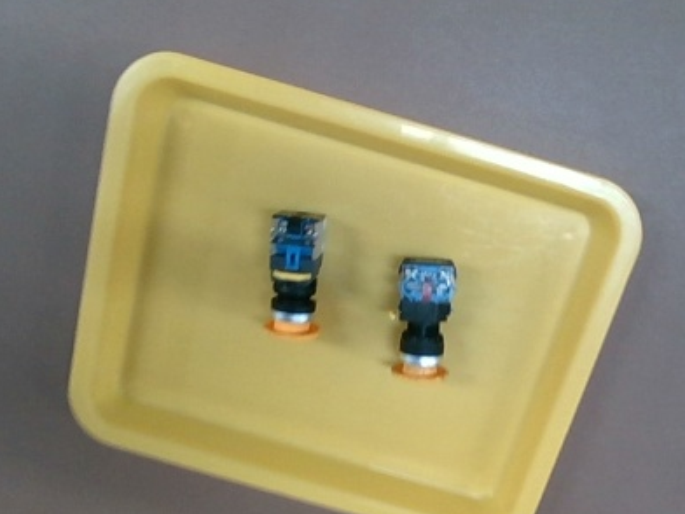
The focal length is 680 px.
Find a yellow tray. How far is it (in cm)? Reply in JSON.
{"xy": [180, 378], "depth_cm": 48.3}
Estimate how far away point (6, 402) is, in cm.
49.8
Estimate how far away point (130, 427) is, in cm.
47.1
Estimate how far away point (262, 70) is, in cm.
41.8
